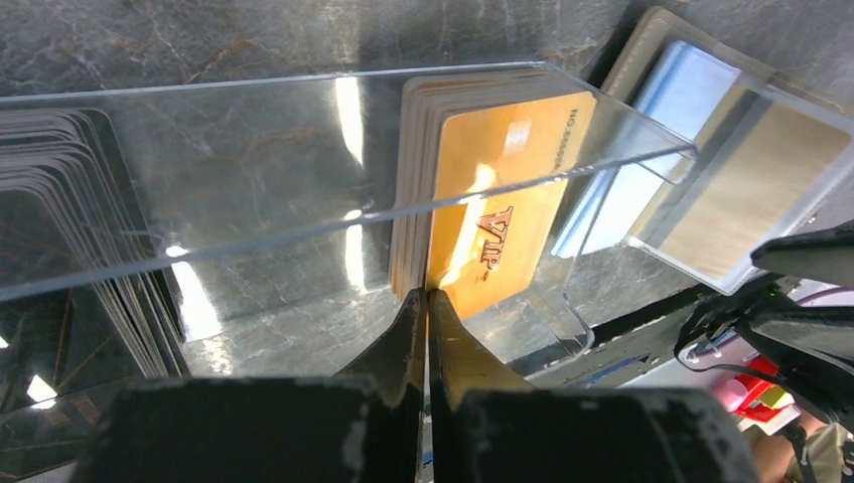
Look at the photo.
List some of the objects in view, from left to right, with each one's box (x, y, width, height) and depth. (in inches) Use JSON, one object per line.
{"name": "clear acrylic box", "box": [0, 62, 695, 314], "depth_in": 5.4}
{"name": "beige card", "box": [657, 104, 194, 175], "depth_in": 7.7}

